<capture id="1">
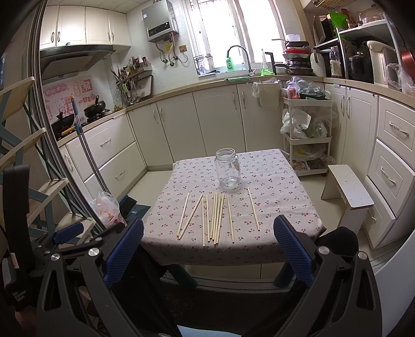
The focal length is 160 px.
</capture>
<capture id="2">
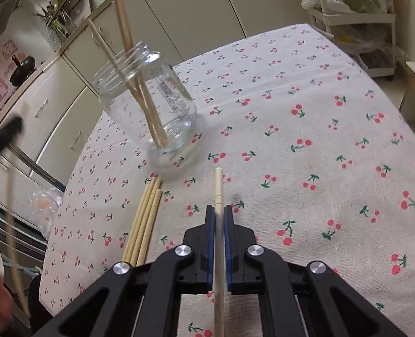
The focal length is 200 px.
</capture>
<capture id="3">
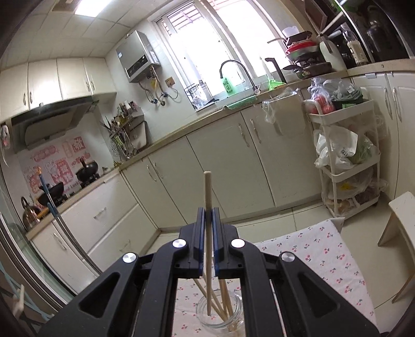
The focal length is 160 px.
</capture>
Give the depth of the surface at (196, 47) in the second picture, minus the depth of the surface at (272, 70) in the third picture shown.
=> -20.7 centimetres
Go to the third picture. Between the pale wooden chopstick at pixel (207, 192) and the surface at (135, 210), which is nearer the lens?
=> The pale wooden chopstick at pixel (207, 192)
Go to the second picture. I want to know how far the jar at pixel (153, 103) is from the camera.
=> Approx. 17.7 centimetres
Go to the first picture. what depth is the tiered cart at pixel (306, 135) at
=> Approx. 95.9 centimetres
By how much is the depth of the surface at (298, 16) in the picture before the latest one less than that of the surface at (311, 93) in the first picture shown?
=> 17.4 centimetres
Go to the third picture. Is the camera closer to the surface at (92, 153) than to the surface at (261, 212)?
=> Nope
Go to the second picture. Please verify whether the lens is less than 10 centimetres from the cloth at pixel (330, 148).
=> Nope
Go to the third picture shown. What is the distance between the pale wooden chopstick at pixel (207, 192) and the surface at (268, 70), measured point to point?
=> Approx. 145.8 centimetres
